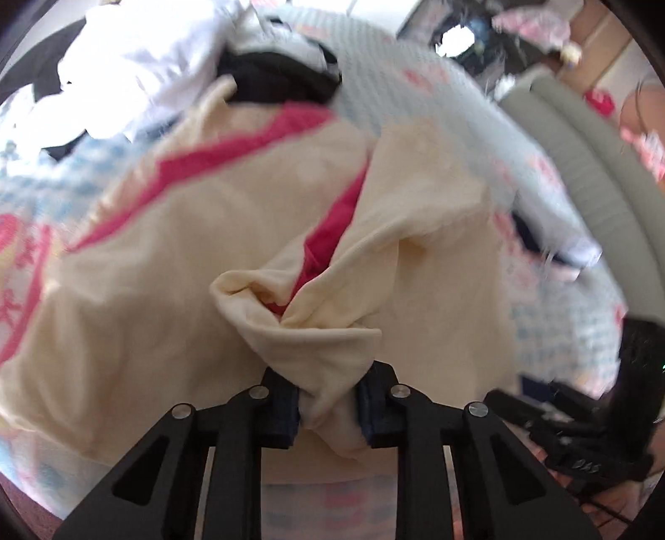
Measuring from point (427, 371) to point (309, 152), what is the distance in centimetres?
16.3

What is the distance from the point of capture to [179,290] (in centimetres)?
9.8

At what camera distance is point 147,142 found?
0.152 meters

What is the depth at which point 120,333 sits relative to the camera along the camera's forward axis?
0.080 metres

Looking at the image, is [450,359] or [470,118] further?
[470,118]

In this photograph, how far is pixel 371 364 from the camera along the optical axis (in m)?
0.093

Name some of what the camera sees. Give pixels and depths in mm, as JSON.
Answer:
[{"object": "cream garment", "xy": [144, 312], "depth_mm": 88}]

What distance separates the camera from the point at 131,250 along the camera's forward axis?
0.095 metres

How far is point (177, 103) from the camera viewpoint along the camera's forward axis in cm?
15.5

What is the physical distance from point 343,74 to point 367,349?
52.1 cm

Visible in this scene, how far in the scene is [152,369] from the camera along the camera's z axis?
8.6 cm

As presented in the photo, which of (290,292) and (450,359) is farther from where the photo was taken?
(450,359)

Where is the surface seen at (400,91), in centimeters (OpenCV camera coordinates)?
(16.0, -41.6, 48.1)

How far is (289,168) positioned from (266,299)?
9.2 cm

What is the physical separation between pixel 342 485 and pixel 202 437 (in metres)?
0.094

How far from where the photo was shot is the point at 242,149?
0.479ft

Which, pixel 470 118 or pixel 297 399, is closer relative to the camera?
pixel 297 399

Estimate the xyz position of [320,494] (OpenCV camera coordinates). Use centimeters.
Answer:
(-0.6, 11.8, 9.7)
